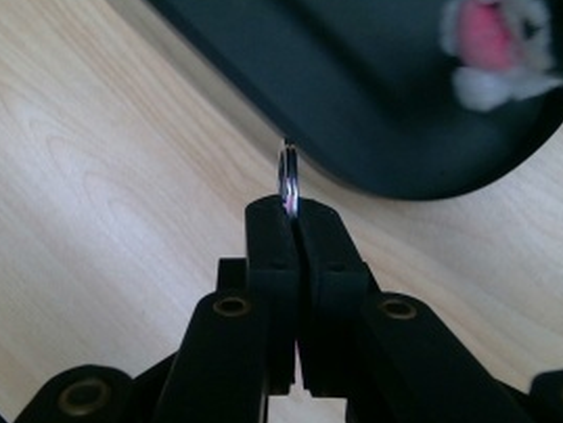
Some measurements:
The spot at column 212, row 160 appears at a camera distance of 25 centimeters.
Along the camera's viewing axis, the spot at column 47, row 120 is 25 centimeters out.
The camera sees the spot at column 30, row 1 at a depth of 25 centimeters.
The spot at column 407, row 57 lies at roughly 25 centimeters from the camera.
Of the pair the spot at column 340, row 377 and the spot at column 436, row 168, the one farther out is the spot at column 436, row 168.
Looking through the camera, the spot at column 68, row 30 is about 25 centimeters away.
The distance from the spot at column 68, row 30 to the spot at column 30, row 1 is 3 centimeters.
